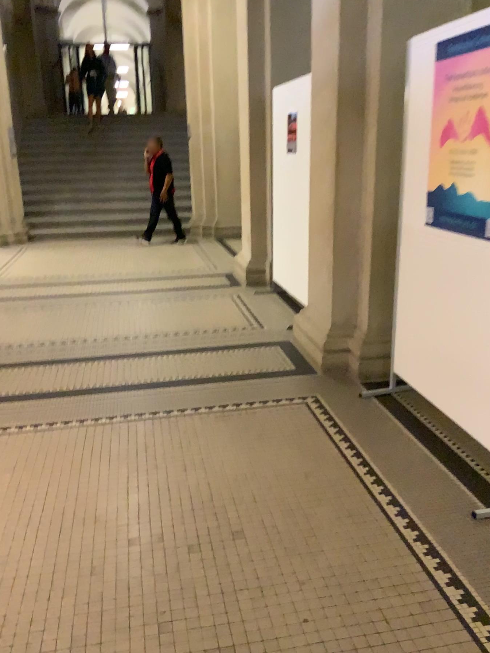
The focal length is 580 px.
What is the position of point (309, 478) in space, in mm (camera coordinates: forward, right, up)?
(2634, 290, -683)

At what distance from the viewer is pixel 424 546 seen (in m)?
2.16

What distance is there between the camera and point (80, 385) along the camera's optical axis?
3673 mm

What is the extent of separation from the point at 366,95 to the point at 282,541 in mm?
2483

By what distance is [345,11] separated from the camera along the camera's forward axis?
10.9 ft

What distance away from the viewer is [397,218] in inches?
132

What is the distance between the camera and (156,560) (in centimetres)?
212

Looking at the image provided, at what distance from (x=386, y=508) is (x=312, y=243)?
193 centimetres

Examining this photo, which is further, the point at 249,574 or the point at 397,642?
the point at 249,574

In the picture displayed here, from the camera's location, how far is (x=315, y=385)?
11.9ft

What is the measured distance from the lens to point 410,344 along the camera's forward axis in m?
3.25

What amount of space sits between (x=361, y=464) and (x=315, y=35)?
8.38 feet

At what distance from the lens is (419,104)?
2844 mm

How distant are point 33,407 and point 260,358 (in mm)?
1535

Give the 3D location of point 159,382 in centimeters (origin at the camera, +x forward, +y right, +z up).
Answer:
(370, -54, -36)

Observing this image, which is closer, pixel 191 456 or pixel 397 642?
pixel 397 642

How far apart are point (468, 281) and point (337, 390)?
1216 millimetres

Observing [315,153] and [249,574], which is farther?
[315,153]

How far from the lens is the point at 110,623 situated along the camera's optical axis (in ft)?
6.02

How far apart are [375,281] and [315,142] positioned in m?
0.95

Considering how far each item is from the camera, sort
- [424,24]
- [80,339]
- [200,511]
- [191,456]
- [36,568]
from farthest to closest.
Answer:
[80,339] → [424,24] → [191,456] → [200,511] → [36,568]

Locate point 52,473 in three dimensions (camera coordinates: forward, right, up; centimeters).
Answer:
(273, -90, -69)

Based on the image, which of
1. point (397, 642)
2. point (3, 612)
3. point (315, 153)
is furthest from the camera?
point (315, 153)
